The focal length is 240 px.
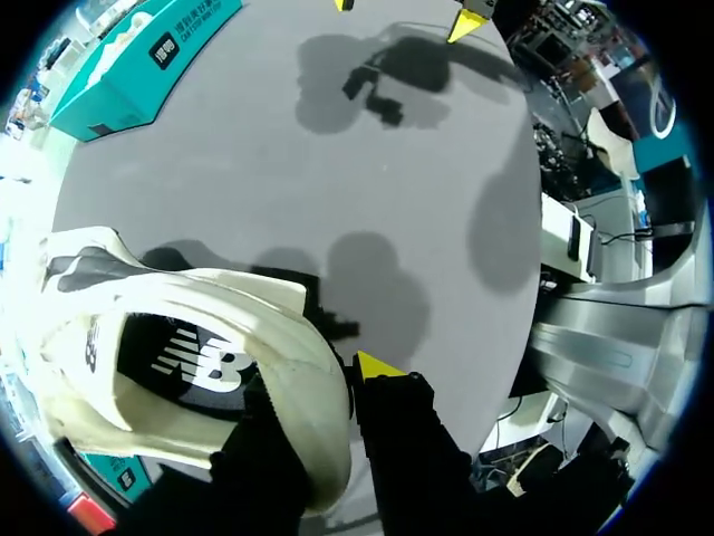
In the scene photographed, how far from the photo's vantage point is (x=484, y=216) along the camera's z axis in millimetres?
254

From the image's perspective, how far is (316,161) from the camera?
23.8 cm

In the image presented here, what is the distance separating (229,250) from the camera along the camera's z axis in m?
0.231

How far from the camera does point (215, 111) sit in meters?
0.227

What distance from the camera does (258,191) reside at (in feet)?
0.765

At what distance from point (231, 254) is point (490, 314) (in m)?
0.312

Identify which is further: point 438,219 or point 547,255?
point 547,255

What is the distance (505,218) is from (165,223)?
433mm

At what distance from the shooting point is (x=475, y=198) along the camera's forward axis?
0.831ft

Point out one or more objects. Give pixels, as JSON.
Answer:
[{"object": "cream shoe", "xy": [213, 370]}]

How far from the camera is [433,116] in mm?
250

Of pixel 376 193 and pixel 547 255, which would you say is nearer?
pixel 376 193

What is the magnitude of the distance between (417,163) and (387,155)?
0.120 feet

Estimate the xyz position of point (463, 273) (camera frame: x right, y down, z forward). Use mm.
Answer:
(132, 7, 251)

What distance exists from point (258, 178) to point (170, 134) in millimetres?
178

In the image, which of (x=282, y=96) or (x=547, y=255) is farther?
(x=547, y=255)

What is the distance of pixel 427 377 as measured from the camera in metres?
0.248

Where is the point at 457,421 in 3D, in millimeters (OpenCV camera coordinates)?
(151, 214, 252)
